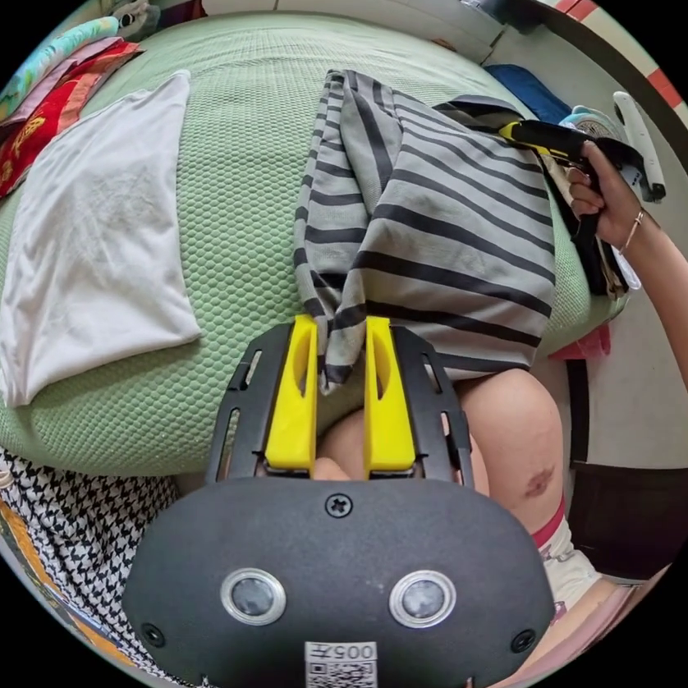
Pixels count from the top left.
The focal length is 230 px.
Prompt: How much distance separates the camera from point (402, 452)? A rough figure will do. Don't use digits.
Response: seven centimetres

Prompt: Tell me whether point (172, 425) is closer to the camera than point (271, 212). (yes/no)
Response: yes

Prompt: Determine the distance from point (263, 318) to point (281, 258). A rough figure will do. Don't use digits.
Response: six centimetres

Prompt: Say which is nearer to the lens: point (140, 381) or point (409, 515).
Response: point (409, 515)

Prompt: What depth does the camera see point (263, 318) at? A rough figure will do. Don't use digits.
Response: nineteen centimetres

